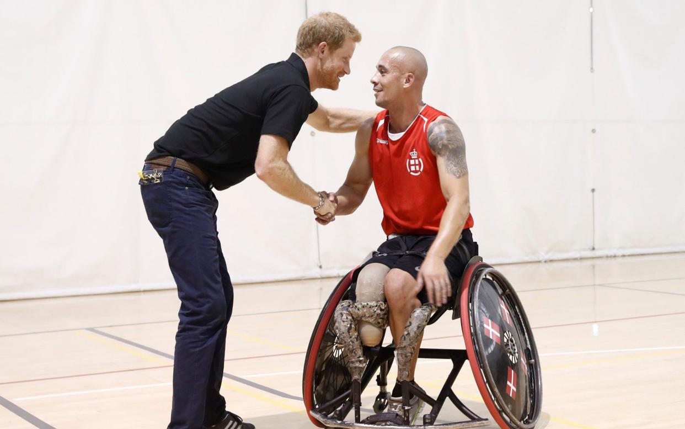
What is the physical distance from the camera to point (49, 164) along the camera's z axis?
22.0 feet

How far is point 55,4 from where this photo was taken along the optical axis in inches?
263

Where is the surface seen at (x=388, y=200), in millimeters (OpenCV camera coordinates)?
(156, -47, 2994)

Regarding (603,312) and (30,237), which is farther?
(30,237)

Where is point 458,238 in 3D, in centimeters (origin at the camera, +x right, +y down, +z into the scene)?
(36, 7, 274)

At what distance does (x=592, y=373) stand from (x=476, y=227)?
14.7 ft

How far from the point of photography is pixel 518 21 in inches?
323

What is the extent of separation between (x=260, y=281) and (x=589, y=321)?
3127 millimetres

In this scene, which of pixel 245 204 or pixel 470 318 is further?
pixel 245 204

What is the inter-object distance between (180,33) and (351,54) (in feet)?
14.2

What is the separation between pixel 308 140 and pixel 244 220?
0.87 meters

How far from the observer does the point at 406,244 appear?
2.91 metres

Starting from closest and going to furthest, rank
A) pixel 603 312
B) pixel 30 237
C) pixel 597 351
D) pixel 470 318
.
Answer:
pixel 470 318
pixel 597 351
pixel 603 312
pixel 30 237

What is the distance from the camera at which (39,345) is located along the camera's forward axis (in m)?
4.79

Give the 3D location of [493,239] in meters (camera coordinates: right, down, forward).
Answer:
(1.40, 0.23, 8.19)

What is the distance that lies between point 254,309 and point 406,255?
3.27 meters

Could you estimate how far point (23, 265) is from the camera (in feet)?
21.8

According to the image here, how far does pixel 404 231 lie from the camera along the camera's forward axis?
2961 millimetres

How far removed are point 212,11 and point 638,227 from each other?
4736 millimetres

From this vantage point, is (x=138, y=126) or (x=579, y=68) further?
(x=579, y=68)

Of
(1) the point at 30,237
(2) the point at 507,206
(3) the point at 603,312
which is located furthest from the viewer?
(2) the point at 507,206

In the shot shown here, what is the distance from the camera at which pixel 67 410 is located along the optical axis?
3312mm

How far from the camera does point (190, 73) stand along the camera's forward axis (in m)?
7.04
